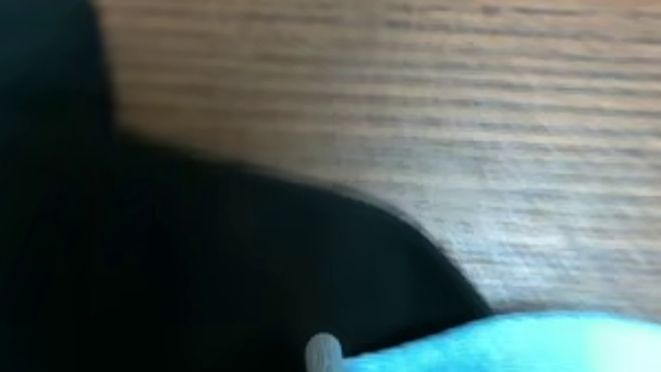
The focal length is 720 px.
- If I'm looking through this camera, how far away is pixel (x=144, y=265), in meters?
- Approx. 0.116 meters.
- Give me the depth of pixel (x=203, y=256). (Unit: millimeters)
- Approx. 117 millimeters.
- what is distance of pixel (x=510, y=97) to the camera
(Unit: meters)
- Approx. 0.127 meters.
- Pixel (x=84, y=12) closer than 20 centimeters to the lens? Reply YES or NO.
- YES.
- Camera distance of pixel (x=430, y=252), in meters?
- Approx. 0.122 meters.
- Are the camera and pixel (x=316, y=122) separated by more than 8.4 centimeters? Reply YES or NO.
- YES.
